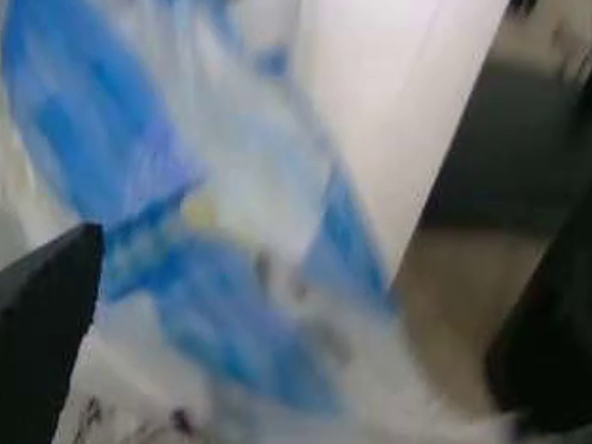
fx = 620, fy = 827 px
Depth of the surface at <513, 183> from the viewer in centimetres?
~111.1 centimetres

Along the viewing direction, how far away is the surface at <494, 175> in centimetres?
~111.1 centimetres

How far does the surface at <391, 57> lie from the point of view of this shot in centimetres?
~57.5 centimetres

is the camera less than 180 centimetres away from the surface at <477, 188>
yes

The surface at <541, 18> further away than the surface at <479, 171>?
yes

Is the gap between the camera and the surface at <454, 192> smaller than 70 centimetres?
no

